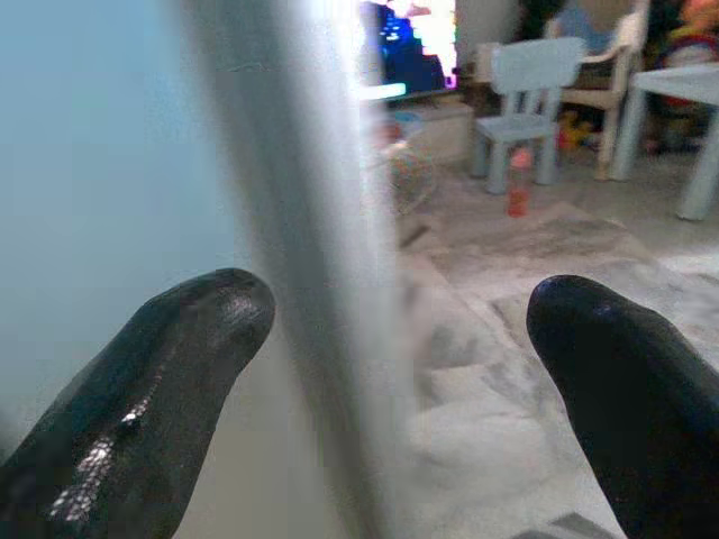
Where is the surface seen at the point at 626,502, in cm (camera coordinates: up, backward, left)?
(-3.7, -7.2, -4.2)

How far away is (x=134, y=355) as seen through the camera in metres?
0.062

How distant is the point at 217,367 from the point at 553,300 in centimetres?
6.8

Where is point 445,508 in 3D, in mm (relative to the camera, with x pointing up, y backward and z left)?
(-475, -901, -167)

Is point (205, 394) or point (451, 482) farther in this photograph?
point (451, 482)

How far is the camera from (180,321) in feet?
0.231

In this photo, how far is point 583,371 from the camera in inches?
3.28

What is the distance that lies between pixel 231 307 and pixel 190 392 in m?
0.021

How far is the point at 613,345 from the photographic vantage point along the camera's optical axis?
0.076m

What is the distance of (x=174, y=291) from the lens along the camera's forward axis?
0.248ft

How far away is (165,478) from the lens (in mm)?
63

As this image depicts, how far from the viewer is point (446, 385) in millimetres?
1140

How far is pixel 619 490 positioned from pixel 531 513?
0.962 m

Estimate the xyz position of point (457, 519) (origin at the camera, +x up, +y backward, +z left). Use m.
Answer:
(-0.488, -0.883, -0.188)

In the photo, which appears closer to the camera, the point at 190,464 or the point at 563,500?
the point at 190,464

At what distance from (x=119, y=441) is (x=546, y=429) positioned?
3.623 ft

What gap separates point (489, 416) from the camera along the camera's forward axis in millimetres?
1055

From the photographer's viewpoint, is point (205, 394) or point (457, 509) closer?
point (205, 394)

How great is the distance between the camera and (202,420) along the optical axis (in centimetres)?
7.2
